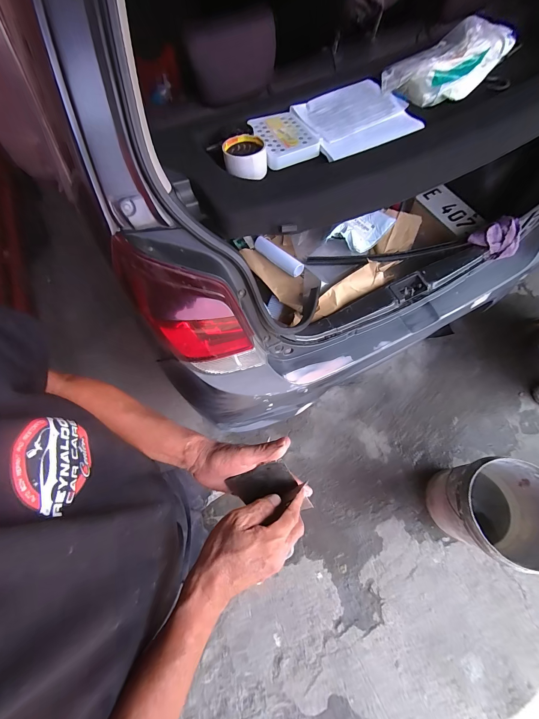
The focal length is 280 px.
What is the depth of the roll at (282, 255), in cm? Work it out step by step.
Endpoints: (254, 240), (302, 273)
True span ≈ 21.0 cm
Span in the image = √((302 − 254)² + (273 − 240)²) = 58 px
Distance = focal length × true span / span in the image = 280 × 21.0 / 58 = 101.4 cm
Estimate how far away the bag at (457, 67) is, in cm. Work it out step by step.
Endpoints: (401, 98), (510, 29)
True span ≈ 28.6 cm
Span in the image = √((510 − 401)² + (98 − 29)²) = 129 px
Distance = focal length × true span / span in the image = 280 × 28.6 / 129 = 62.1 cm
